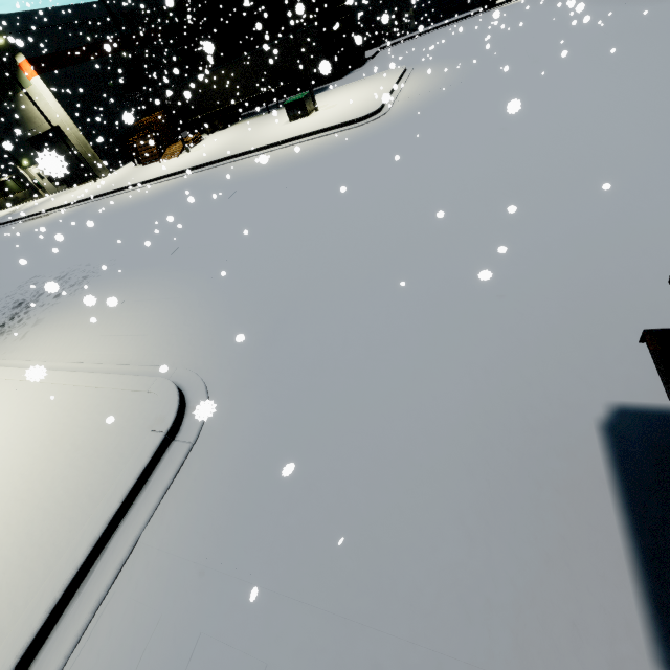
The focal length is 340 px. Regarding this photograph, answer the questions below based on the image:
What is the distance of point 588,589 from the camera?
9.24 feet

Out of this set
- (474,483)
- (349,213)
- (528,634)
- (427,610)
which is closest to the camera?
(528,634)

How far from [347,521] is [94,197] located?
98.0ft

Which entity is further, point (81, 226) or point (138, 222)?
point (81, 226)

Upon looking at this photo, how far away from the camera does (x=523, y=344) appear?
4.68 m

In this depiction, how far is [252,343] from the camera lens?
6.64 m

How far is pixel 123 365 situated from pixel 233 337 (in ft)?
8.83

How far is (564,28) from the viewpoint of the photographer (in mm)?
16719

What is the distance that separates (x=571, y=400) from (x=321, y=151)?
14.5m

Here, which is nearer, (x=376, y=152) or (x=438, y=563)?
(x=438, y=563)

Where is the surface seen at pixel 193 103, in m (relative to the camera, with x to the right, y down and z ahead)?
(-12.90, -21.09, 30.47)

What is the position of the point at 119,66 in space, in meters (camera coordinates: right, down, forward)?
(-20.19, -25.20, 31.44)

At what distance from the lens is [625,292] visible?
15.7ft

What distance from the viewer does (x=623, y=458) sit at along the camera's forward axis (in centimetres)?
340

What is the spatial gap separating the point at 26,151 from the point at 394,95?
35.2 meters

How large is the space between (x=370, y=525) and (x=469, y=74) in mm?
20234

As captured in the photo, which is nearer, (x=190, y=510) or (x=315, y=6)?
(x=190, y=510)

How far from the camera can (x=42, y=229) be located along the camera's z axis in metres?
12.5

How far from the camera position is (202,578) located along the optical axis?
3.84m

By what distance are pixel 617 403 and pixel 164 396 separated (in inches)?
257

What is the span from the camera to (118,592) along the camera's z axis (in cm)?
404

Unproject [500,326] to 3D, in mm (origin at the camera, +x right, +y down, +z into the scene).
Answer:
(2494, -134, 5035)

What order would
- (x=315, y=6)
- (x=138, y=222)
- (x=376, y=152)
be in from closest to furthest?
(x=376, y=152) < (x=138, y=222) < (x=315, y=6)
